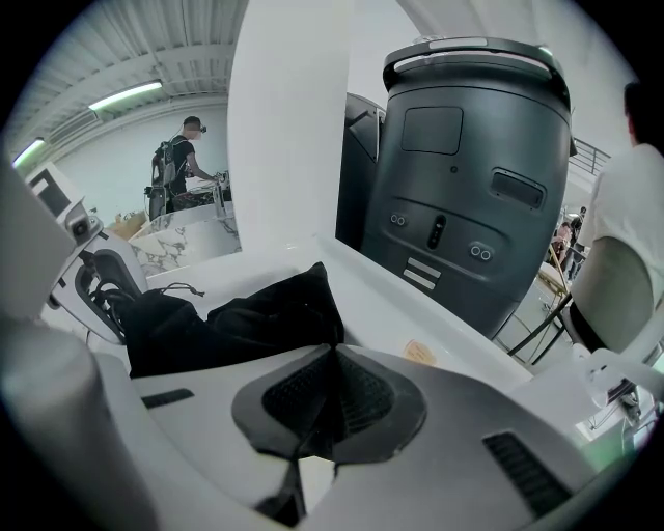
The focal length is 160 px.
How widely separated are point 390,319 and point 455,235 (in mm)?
286

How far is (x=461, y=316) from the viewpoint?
0.35 meters

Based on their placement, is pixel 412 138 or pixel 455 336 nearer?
pixel 455 336

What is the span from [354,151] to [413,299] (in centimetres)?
71.1

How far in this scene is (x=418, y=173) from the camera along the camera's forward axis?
0.34 metres

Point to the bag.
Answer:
(240,323)

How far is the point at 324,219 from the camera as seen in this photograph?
0.39m

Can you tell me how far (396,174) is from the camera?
39.3cm

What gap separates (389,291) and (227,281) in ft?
0.90

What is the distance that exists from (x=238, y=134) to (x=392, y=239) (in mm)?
462

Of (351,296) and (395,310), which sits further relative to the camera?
(351,296)

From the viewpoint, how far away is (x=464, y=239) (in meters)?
0.30

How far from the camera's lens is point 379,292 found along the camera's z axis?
241mm

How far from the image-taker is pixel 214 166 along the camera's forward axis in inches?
79.08

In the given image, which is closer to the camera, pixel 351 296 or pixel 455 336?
pixel 455 336

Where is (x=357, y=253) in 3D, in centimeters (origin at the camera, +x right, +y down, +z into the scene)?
(4.6, -2.5, 30.0)

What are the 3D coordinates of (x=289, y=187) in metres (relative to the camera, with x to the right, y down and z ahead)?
(-0.090, -0.164, 0.298)

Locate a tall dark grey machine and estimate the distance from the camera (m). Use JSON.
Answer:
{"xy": [467, 177], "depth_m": 0.256}

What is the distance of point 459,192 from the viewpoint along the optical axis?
0.28 metres
